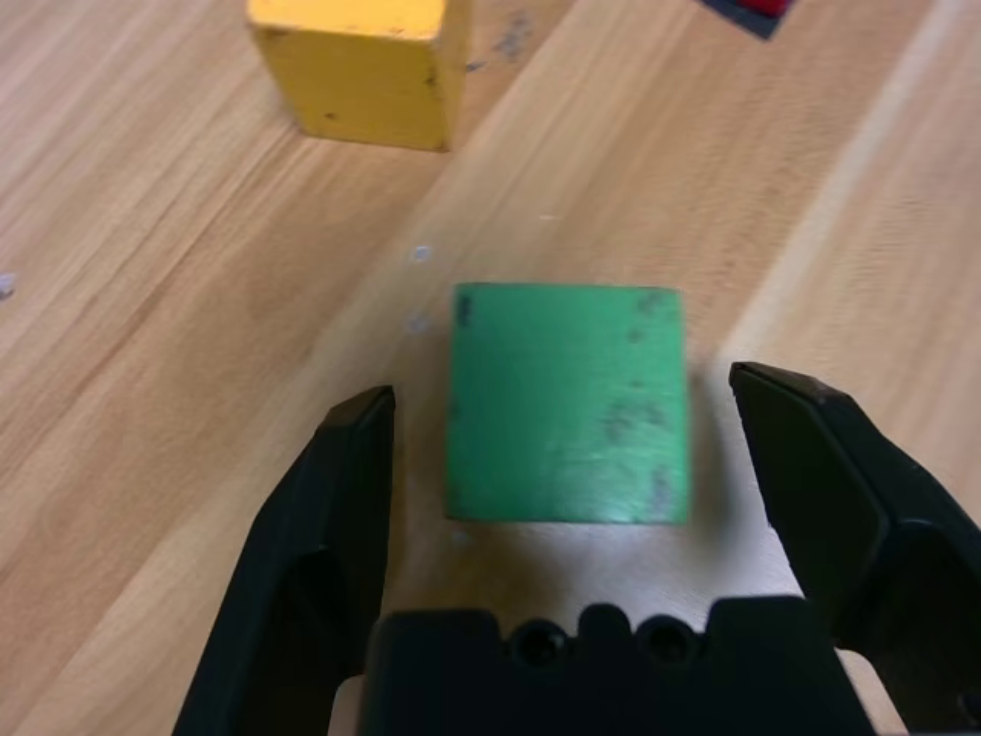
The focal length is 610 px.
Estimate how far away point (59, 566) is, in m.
0.133
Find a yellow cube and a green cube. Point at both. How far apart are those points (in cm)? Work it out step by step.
Yellow cube: pixel (365, 63), depth ≈ 12.4 cm
Green cube: pixel (569, 402), depth ≈ 10.8 cm
Gap in the image plane ≈ 8.0 cm
Depth gap = 12.4 − 10.8 = 1.6 cm
Straight-line distance = √(gap in the image plane² + depth gap²) = √(8.0² + 1.6²) = 8.2 cm
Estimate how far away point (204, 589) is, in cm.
13.2
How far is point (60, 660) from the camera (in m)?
0.130
